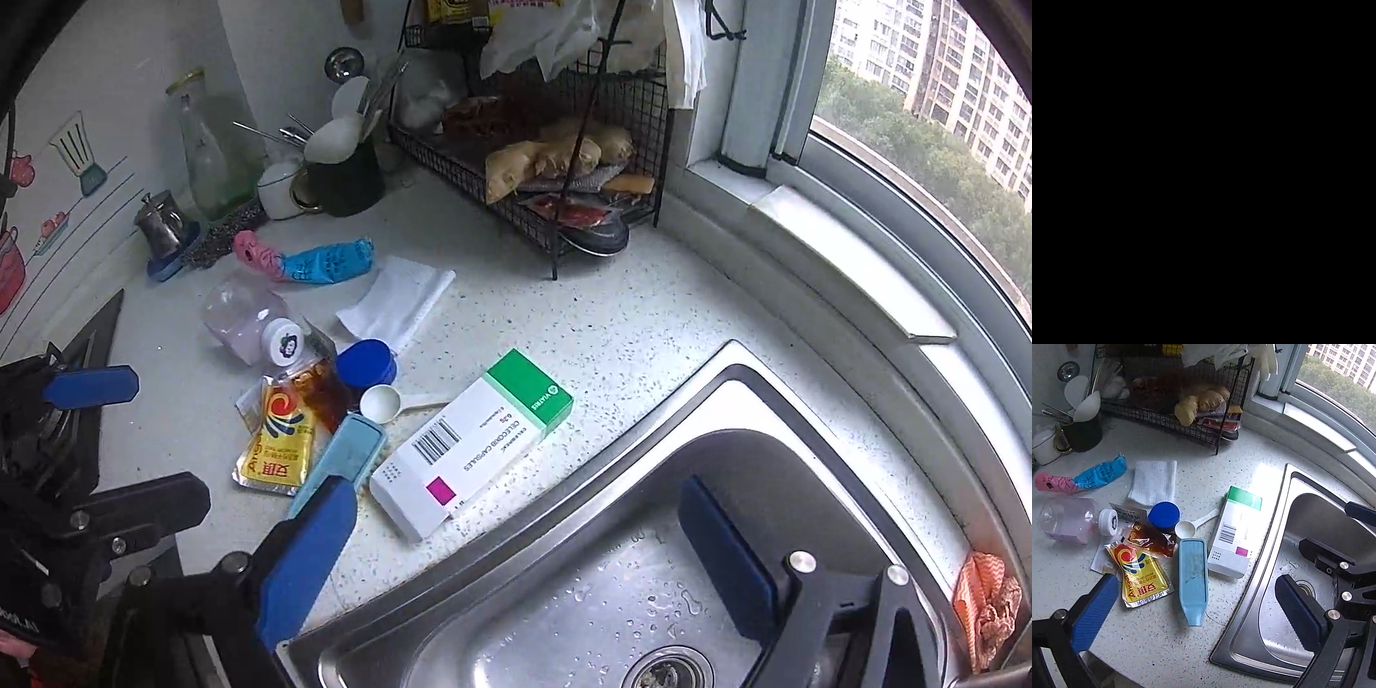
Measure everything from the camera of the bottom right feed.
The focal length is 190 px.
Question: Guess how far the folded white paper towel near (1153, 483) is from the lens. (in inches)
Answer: 11.8 inches

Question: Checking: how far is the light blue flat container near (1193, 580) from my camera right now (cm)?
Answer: 21.6 centimeters

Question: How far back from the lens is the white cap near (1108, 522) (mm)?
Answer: 220 millimeters

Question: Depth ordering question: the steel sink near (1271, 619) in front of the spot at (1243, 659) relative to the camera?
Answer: no

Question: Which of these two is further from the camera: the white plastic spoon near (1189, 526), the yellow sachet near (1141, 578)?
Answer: the white plastic spoon

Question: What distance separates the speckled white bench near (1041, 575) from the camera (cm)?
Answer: 20.1 centimeters

